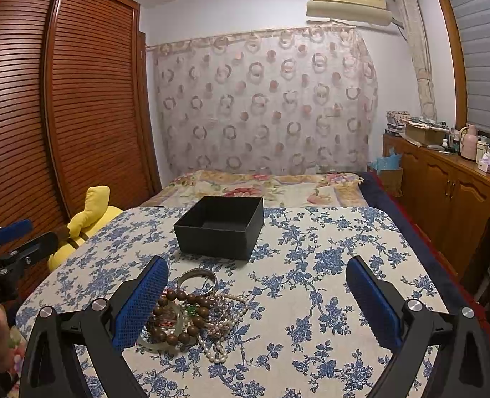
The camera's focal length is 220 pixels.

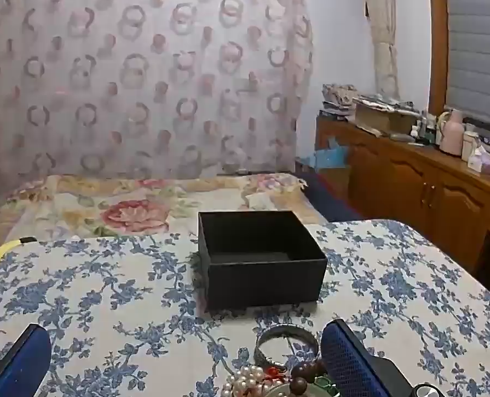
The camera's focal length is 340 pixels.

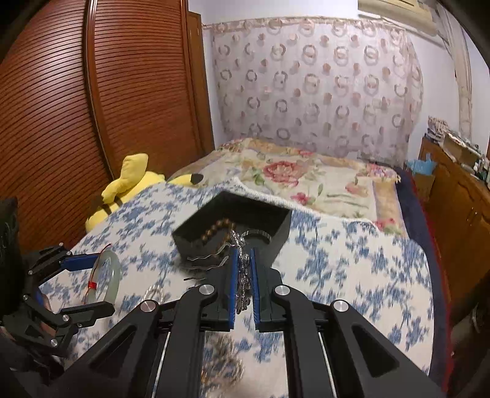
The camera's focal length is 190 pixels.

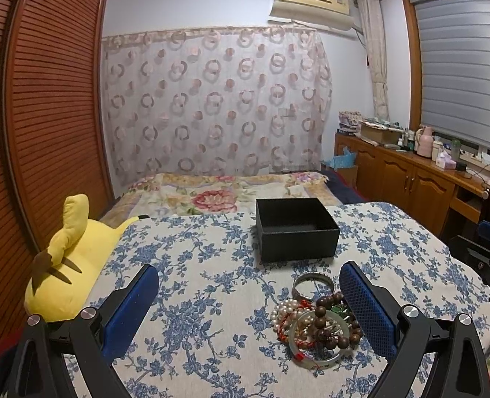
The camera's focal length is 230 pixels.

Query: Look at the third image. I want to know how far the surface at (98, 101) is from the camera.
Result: 1.9 ft
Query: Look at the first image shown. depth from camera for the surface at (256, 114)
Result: 6.8 ft
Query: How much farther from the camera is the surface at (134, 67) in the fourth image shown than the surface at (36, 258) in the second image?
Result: 4.4 ft
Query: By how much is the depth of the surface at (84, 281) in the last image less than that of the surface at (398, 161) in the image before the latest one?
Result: 3.4 ft
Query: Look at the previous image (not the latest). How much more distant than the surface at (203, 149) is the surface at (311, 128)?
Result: 1.3 ft
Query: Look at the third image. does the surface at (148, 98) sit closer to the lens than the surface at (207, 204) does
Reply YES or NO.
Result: NO
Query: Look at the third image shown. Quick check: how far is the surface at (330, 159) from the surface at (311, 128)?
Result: 2.6 ft
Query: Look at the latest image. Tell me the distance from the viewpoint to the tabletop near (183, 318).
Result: 0.8 ft
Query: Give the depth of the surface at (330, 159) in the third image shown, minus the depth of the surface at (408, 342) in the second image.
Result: 2.9 ft
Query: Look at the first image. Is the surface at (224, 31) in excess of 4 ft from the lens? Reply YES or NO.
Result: YES
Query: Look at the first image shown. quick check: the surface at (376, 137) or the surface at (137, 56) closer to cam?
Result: the surface at (137, 56)
